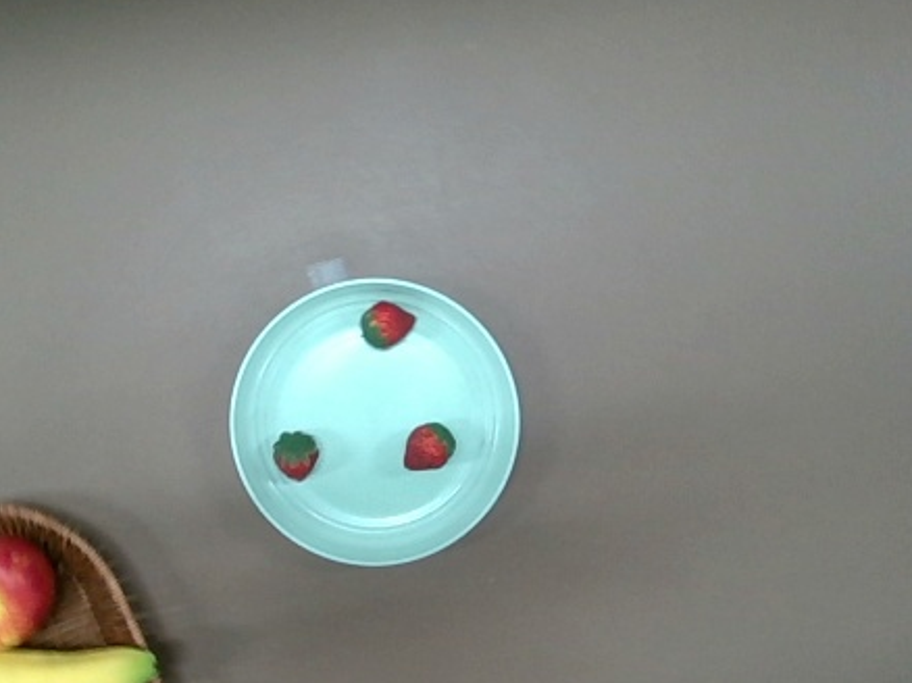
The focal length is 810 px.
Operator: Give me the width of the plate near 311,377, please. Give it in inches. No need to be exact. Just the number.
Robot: 8
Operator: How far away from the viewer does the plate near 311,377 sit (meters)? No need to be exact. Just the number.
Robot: 0.57
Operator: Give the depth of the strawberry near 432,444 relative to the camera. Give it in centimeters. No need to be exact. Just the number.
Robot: 54
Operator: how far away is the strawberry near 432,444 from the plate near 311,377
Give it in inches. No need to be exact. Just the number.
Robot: 4
